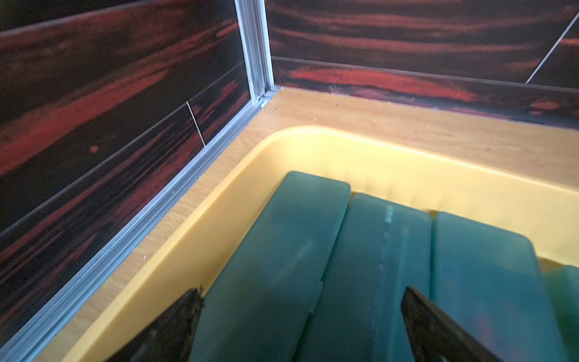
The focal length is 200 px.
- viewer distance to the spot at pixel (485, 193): 7 inches
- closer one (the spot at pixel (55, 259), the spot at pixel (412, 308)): The spot at pixel (412, 308)
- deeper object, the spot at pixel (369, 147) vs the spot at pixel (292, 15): The spot at pixel (292, 15)
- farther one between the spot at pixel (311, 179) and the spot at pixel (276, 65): The spot at pixel (276, 65)
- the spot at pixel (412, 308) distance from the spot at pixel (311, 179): 5 inches
